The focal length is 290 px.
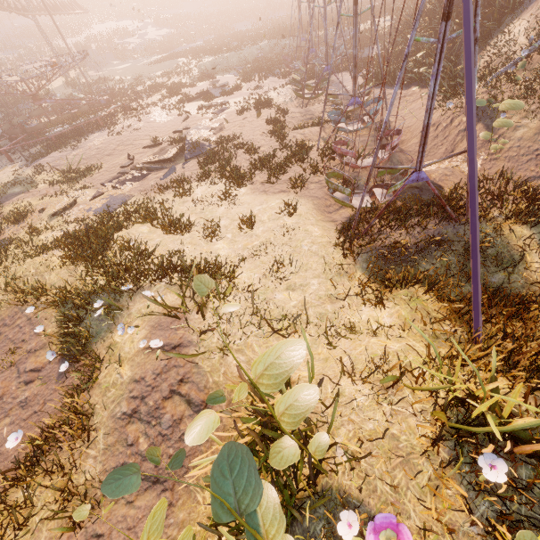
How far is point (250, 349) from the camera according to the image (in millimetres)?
5739

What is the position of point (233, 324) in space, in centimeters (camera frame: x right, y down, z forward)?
(-75, 113, 595)

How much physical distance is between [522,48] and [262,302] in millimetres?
14061

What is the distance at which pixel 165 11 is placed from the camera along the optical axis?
59.4 m

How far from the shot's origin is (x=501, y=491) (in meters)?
3.12

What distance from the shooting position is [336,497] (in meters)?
3.45

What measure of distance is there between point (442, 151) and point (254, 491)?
1294 cm

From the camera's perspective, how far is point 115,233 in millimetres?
9785

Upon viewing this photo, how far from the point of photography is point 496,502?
322 centimetres

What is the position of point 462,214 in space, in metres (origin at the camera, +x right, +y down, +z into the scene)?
(5.03, -1.46, 7.37)

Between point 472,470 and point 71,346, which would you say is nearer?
point 472,470

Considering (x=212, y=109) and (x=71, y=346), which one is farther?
(x=212, y=109)

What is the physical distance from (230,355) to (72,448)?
112 inches

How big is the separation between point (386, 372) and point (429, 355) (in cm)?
87

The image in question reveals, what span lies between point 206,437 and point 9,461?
5380 millimetres

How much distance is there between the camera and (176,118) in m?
19.5

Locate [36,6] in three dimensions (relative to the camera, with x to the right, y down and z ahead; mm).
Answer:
(-27934, -31488, 33709)

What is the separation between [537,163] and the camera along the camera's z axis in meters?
8.90

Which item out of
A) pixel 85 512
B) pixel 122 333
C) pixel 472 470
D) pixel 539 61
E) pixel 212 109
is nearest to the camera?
pixel 85 512

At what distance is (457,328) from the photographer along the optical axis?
5.08m

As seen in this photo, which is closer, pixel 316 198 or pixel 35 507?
pixel 35 507

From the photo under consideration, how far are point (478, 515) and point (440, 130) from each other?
12630mm

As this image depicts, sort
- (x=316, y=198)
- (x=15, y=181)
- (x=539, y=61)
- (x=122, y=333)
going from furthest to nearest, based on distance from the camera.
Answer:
(x=15, y=181) → (x=539, y=61) → (x=316, y=198) → (x=122, y=333)
